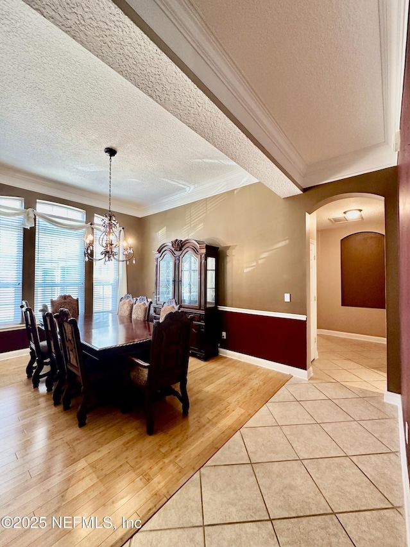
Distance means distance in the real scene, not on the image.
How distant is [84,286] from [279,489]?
15.0 ft

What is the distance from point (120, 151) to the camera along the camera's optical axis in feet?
10.1

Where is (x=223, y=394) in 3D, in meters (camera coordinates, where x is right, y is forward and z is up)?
(0.22, 2.61, -1.43)

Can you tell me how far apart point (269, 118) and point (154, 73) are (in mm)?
1219

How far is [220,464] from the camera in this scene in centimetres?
162

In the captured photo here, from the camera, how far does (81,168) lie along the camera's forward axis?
11.8 ft

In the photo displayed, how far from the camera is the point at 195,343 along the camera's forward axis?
377 centimetres

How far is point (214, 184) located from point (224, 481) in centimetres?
400

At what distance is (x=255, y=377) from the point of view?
3054 millimetres

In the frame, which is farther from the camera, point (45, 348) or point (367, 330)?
point (367, 330)

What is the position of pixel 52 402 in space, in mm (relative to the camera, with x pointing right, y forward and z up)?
(-1661, 2408, -1404)

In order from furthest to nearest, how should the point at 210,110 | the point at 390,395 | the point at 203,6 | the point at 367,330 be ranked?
the point at 367,330 → the point at 390,395 → the point at 210,110 → the point at 203,6

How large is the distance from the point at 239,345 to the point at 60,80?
390cm

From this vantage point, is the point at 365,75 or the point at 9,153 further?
the point at 9,153

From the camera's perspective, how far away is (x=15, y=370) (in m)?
3.18

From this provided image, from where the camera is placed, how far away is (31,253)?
396cm

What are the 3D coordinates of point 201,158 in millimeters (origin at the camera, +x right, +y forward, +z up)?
(-48, 3318, 1727)

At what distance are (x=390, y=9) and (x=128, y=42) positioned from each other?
1520 mm

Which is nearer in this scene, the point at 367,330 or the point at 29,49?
the point at 29,49

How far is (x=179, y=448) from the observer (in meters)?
1.77

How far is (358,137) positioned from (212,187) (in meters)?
2.31

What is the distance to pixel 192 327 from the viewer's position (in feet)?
12.5

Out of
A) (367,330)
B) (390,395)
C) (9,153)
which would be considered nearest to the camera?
(390,395)
